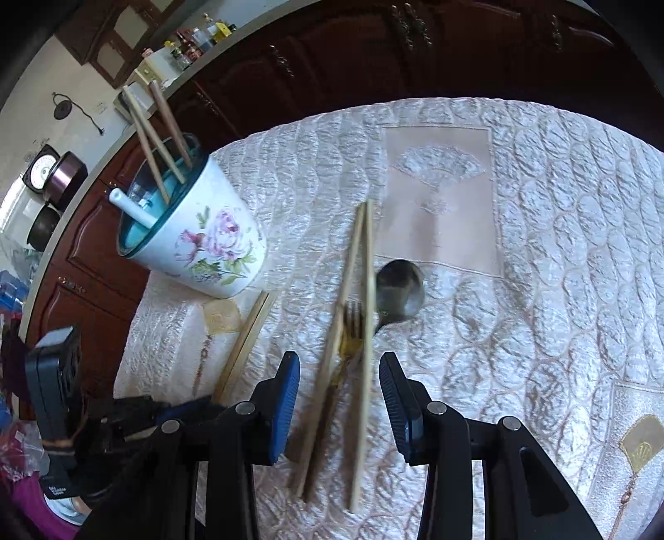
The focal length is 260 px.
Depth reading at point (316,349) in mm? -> 180 mm
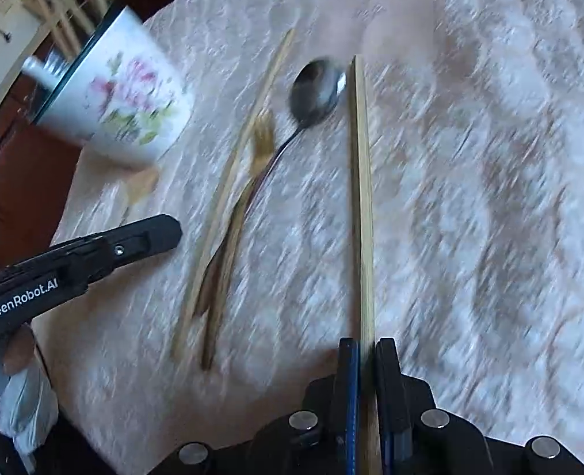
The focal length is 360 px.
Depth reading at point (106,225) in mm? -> 291 mm
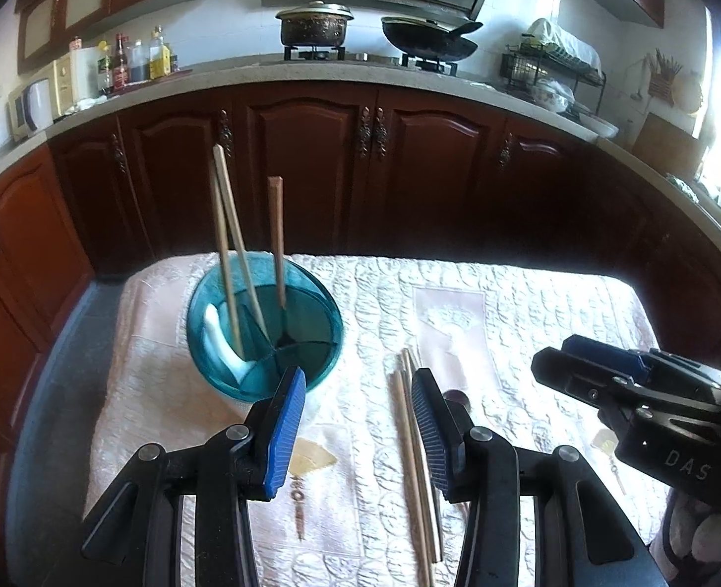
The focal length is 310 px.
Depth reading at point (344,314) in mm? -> 370 mm
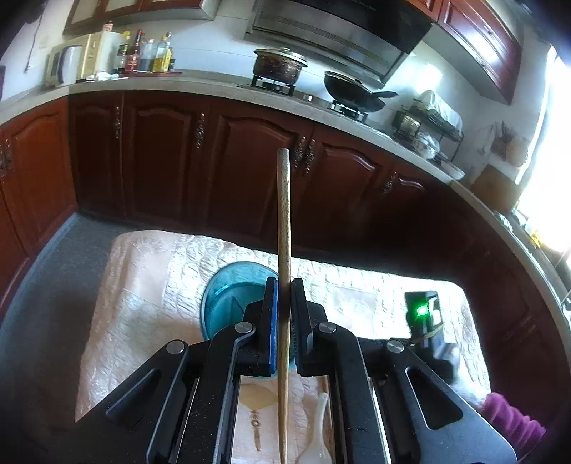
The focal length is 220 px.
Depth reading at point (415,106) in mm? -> 1047 mm
